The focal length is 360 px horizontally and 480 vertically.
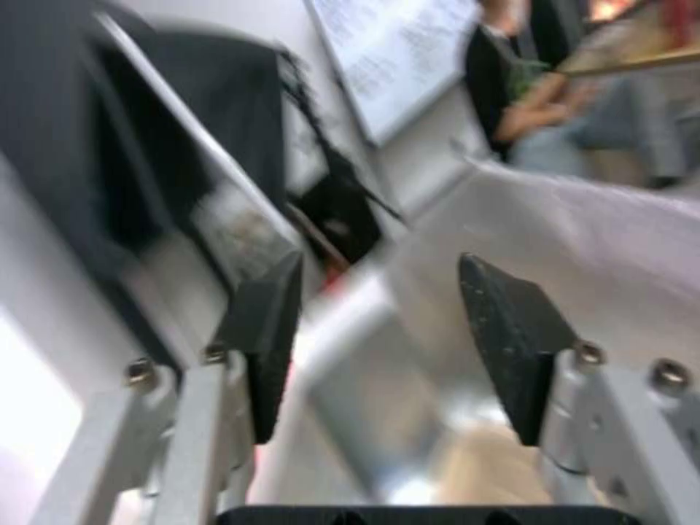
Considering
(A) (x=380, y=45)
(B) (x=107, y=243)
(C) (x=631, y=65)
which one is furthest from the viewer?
(A) (x=380, y=45)

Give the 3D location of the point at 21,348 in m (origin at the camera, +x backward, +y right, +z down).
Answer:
(-0.643, -0.608, 0.116)

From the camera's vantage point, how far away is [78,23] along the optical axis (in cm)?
90.6

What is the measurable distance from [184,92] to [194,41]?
126 mm

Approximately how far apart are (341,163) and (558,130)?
986mm

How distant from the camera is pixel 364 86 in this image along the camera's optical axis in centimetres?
228.1

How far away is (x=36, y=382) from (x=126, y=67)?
2.161 ft

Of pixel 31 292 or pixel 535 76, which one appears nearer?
pixel 31 292

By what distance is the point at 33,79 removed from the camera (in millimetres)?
823

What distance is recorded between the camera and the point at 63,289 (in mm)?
761

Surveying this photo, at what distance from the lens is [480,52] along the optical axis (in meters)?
1.589

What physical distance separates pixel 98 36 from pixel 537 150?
1584 mm

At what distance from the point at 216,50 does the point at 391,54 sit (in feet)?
4.684

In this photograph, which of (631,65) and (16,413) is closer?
(16,413)

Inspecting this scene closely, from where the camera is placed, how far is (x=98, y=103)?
0.916 metres

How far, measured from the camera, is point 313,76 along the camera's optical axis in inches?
89.49

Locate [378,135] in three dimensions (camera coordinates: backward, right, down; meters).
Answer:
(-2.375, 0.173, -0.647)

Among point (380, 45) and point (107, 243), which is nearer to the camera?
point (107, 243)

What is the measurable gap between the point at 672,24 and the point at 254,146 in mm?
1164

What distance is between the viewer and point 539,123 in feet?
5.075

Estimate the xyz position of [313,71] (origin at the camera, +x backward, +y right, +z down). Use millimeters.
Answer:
(-2264, -252, -932)

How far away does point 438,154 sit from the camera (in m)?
2.578

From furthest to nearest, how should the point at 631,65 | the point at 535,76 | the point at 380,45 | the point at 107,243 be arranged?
1. the point at 380,45
2. the point at 535,76
3. the point at 631,65
4. the point at 107,243
